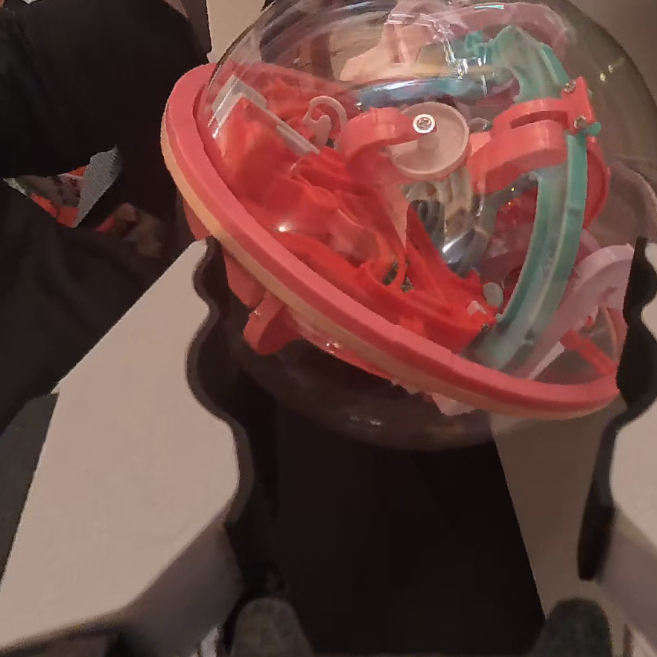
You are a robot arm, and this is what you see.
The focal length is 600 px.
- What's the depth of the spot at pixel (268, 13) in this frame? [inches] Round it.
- approx. 6 in
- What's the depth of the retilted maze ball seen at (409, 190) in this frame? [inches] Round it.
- approx. 5 in
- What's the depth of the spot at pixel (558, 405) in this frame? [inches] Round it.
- approx. 5 in
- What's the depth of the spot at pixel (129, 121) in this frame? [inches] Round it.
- approx. 20 in
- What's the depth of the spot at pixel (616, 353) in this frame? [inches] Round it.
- approx. 6 in
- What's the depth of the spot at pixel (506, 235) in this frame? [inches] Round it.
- approx. 5 in
